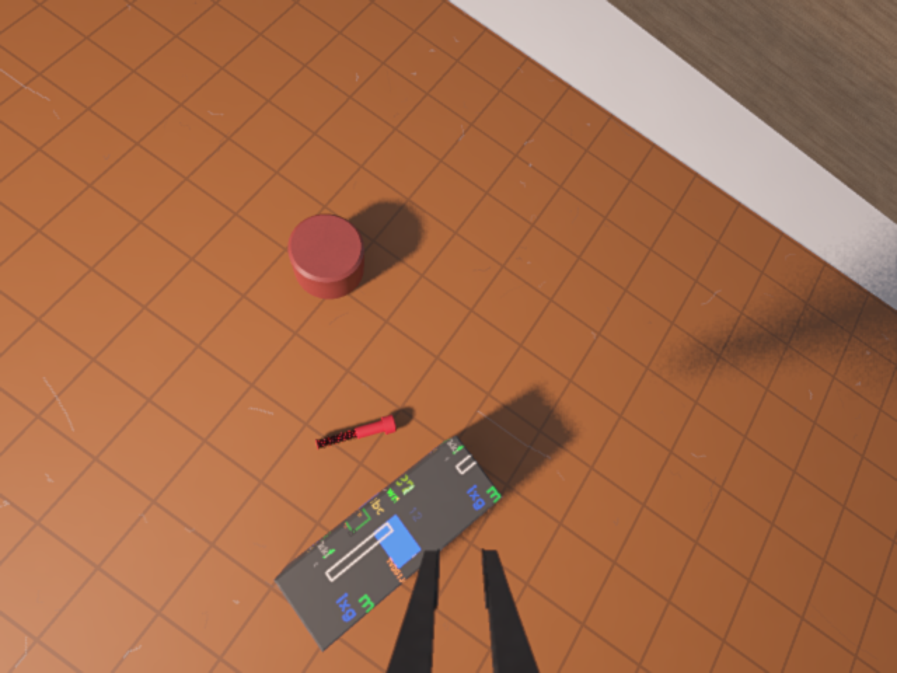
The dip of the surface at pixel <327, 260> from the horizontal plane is 0°.
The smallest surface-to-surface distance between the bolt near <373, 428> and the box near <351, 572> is 16 millimeters.
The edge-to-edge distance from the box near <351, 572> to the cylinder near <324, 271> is 78 millimeters.
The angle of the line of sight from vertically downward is 18°.
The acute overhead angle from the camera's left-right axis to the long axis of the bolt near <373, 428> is 16°.
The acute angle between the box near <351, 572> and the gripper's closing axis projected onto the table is 37°.
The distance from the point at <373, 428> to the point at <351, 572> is 58 millimeters.
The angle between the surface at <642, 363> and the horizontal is 0°.
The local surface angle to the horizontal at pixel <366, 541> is 0°.
